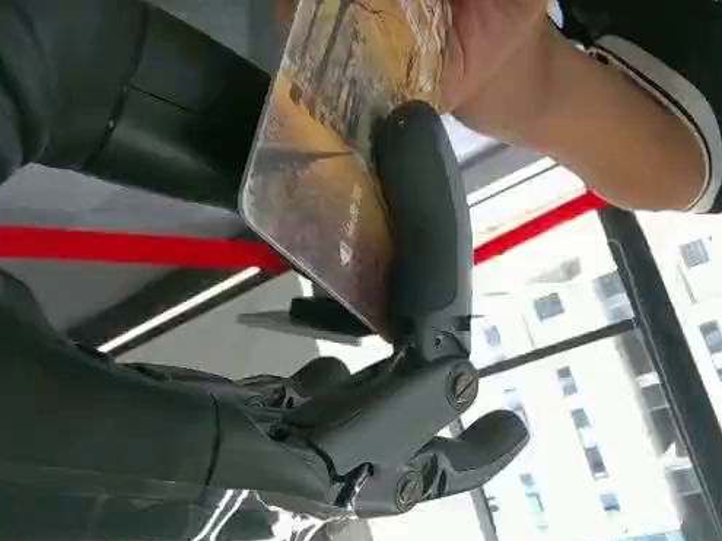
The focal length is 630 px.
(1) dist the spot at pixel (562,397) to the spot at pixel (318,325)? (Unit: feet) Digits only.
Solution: 8.0
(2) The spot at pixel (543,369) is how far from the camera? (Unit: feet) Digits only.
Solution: 10.8
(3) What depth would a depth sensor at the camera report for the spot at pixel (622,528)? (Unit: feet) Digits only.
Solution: 9.7
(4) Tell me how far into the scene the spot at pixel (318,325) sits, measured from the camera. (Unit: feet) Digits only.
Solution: 3.7
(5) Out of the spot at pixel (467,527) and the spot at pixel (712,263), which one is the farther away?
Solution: spot at pixel (467,527)
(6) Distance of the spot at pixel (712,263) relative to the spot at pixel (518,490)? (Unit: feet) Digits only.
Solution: 5.1
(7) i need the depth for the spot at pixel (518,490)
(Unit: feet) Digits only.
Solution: 10.8
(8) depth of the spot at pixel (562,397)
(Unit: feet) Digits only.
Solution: 10.5
